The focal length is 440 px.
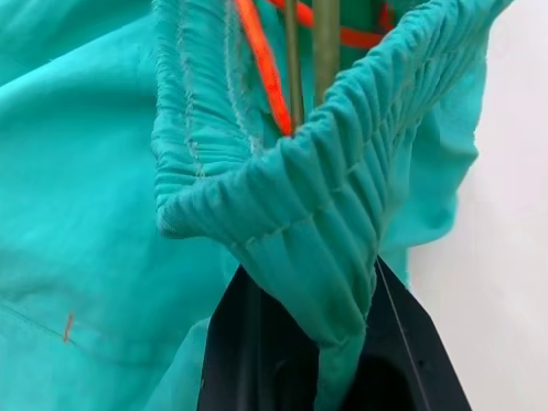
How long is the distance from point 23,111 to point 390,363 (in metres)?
0.12

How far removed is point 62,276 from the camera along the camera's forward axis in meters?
0.12

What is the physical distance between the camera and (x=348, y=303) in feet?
0.20

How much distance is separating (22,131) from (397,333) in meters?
0.11

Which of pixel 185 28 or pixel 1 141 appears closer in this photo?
pixel 185 28

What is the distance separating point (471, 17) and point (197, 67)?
0.164 feet

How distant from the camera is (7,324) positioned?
4.89 inches

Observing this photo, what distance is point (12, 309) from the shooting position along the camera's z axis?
0.12 meters

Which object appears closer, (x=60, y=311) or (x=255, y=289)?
(x=255, y=289)

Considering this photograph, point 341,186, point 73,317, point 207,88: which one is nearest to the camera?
point 341,186

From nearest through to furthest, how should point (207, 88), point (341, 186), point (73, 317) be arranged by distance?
point (341, 186) < point (207, 88) < point (73, 317)

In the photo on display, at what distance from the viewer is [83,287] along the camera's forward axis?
0.379 feet

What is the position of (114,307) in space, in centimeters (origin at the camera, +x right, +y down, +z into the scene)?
(-4.2, 2.7, 11.4)

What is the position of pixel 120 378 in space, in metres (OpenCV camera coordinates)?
(-0.039, 0.045, 0.112)

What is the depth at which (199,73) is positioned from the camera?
86 mm

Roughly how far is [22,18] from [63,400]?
0.11 m

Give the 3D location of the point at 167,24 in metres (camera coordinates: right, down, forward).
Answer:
(-0.022, -0.038, 0.088)

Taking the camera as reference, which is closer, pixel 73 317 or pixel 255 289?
pixel 255 289

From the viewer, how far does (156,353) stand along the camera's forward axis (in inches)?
4.40

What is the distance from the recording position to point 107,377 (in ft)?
0.37

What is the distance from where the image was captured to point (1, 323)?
125 mm

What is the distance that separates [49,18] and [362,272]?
124 mm
